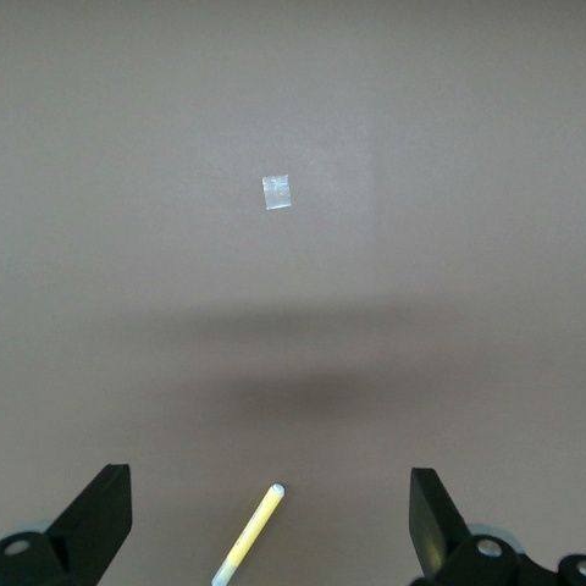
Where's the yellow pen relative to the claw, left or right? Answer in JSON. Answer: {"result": "left"}
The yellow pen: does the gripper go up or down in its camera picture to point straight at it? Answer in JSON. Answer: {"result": "down"}
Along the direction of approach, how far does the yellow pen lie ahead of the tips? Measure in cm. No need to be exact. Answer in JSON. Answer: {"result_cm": 30}
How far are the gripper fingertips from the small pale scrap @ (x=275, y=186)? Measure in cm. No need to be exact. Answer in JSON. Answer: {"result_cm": 33}
